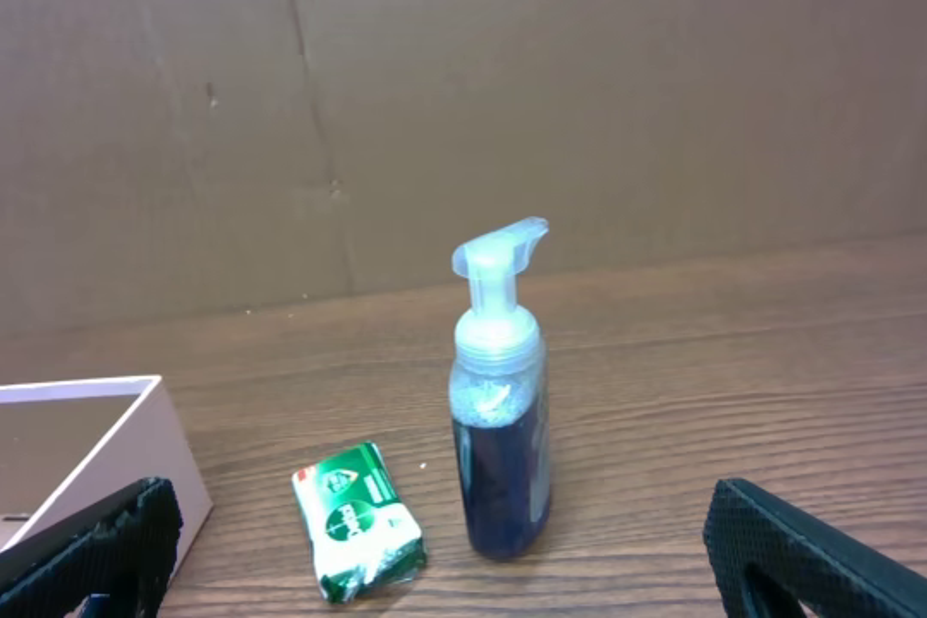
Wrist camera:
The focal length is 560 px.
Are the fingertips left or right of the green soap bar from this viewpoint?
right
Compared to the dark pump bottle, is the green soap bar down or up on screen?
down
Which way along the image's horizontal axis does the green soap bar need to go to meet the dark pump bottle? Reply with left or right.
right
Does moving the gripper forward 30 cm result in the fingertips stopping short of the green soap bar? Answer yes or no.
no
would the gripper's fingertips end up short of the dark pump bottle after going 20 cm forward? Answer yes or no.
no
